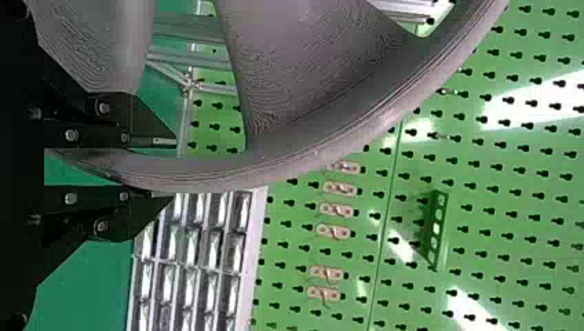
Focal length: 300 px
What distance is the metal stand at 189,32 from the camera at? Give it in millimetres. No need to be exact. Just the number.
289
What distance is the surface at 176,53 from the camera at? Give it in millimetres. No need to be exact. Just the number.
452
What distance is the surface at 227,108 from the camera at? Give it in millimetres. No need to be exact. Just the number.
695
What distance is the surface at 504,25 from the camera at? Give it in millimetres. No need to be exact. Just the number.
645
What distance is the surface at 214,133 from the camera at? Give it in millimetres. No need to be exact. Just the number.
699
